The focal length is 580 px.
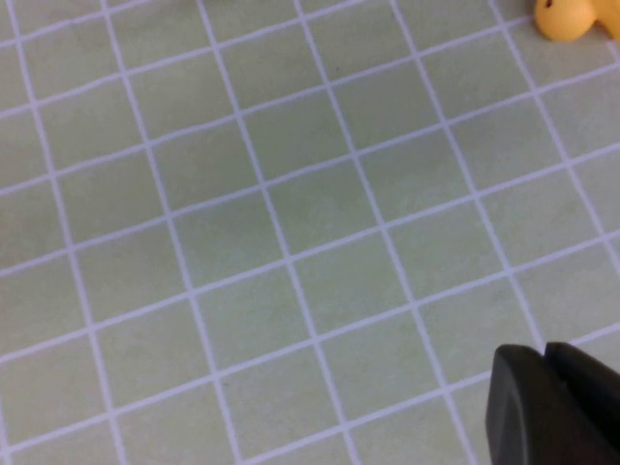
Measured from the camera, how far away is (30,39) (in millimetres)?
316

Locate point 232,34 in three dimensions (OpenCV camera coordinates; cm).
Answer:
(-4.0, -11.0, 31.4)

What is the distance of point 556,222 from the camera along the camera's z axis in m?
0.28

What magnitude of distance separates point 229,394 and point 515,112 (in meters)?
0.20

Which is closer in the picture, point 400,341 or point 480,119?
point 400,341

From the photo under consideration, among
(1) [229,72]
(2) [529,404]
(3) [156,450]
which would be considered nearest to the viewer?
(2) [529,404]

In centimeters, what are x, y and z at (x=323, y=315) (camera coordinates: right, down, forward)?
(0.8, 3.5, 27.4)

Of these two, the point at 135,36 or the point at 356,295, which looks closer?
the point at 356,295

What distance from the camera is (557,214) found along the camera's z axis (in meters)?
0.28

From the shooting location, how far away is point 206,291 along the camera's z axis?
10.94 inches

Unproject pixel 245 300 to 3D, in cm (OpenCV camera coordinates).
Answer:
(-2.9, 2.8, 27.6)

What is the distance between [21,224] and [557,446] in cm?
27.5

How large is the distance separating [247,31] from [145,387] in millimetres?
189

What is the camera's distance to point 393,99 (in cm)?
30.2

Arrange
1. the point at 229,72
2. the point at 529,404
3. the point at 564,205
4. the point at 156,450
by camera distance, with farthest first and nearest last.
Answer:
1. the point at 229,72
2. the point at 564,205
3. the point at 156,450
4. the point at 529,404

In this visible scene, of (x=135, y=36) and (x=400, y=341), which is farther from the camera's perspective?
(x=135, y=36)

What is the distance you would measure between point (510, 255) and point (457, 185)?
0.04 meters

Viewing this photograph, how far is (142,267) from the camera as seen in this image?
0.28m

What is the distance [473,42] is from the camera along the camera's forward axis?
0.31m

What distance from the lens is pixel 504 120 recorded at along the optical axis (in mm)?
298

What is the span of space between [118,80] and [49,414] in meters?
0.17

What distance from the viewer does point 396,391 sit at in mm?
265

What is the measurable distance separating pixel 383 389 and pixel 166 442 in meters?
0.10
